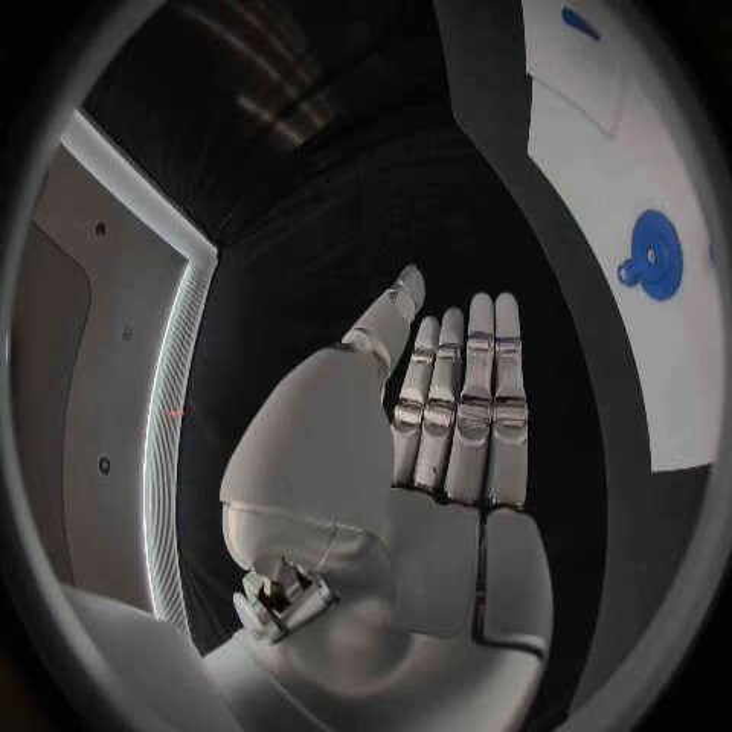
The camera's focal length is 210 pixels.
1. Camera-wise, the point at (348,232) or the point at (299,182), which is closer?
the point at (348,232)
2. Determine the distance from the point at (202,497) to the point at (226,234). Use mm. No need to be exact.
around 1495 millimetres
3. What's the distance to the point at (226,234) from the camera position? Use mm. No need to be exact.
around 1287 millimetres
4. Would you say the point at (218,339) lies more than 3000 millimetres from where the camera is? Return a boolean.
false
